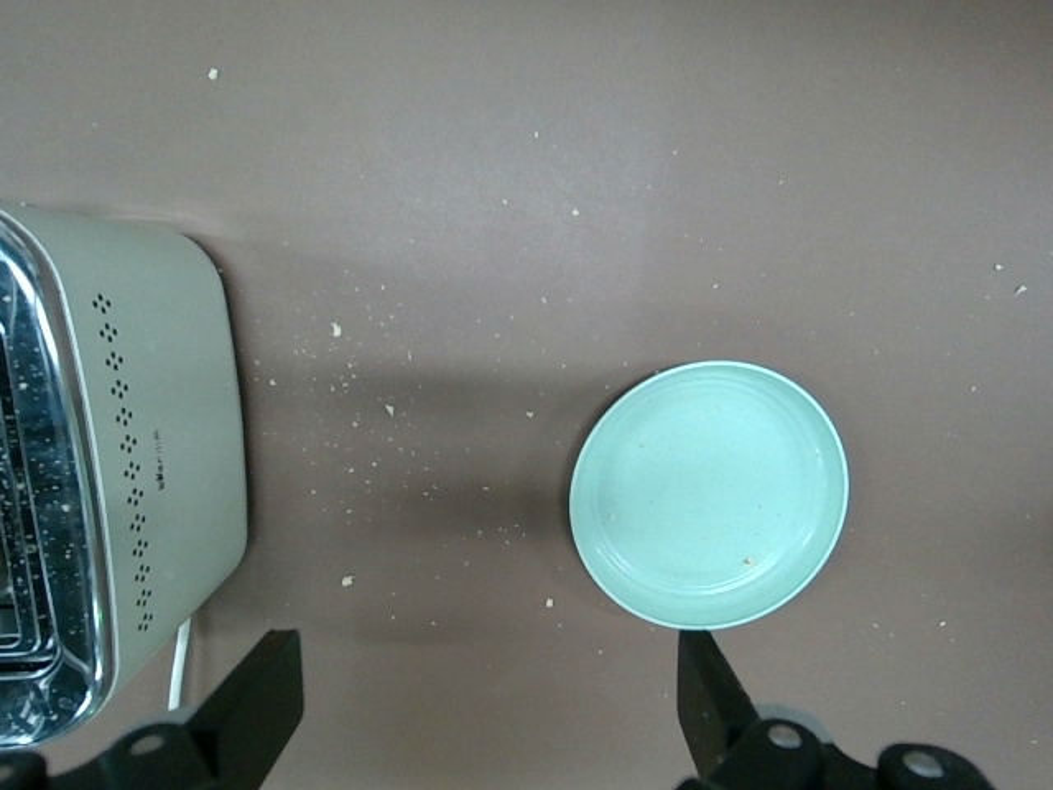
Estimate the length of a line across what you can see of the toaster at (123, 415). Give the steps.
Real span ≈ 23.6 cm
Opposite edges: (123, 223), (123, 683)
Apparent span = 683 − 223 = 460 px
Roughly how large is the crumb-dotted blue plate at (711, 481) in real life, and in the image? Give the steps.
Real span ≈ 20.2 cm
Opposite edges: (609, 595), (808, 396)
Apparent span = √((808 − 609)² + (595 − 396)²) = 281 px
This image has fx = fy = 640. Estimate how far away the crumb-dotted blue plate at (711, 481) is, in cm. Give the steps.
Depth = focal length × real span / apparent span = 640 × 20.2 / 281 = 46.0 cm
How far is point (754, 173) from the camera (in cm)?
43.1
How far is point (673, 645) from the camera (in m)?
0.496
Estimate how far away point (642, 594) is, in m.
0.475
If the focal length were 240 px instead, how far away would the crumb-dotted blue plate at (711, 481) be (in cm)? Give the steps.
Depth = focal length × real span / apparent span = 240 × 20.2 / 281 = 17.3 cm
